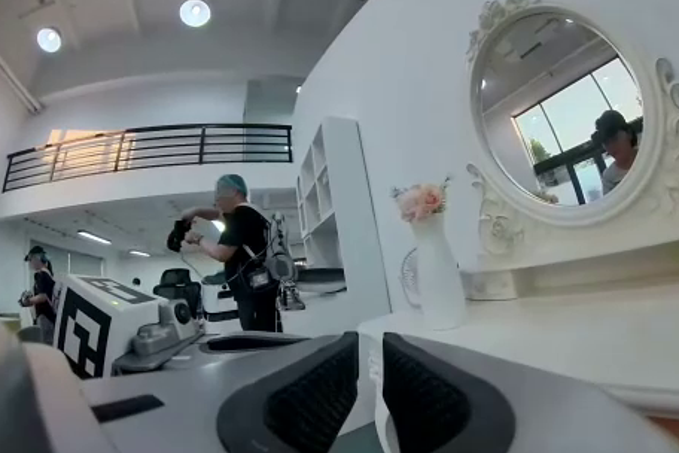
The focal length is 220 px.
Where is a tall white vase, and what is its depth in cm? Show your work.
Location: (440, 282)
Edge pixels: (417, 277), (457, 268)
Size in pixels = sqrt((457 - 417)^2 + (277 - 268)^2) = 41 px
Real size: about 8.2 cm
Depth = focal length * real size / size in pixels = 220 * 8.2 / 41 = 44.0 cm
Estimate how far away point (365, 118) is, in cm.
131.4
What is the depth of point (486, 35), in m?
0.530
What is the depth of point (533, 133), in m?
0.515
